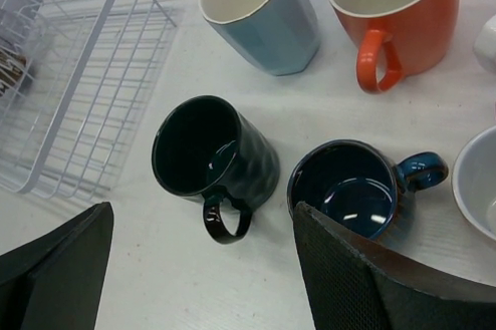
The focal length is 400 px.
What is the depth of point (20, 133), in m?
0.663
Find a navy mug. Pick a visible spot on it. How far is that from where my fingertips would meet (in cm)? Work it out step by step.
Where the fingertips would meet: pixel (201, 200), depth ≈ 14.9 cm
Navy mug: pixel (344, 179), depth ≈ 31.9 cm
Ahead = object depth − fingertip depth = 31.9 − 14.9 = 17.0 cm
Right of the fingertips ≈ 11.5 cm
Down from the fingertips ≈ 0.3 cm
Straight-line distance = √(ahead² + right² + down²) = √(17.0² + 11.5² + 0.3²) = 20.5 cm
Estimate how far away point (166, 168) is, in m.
0.350
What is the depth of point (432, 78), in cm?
31.9
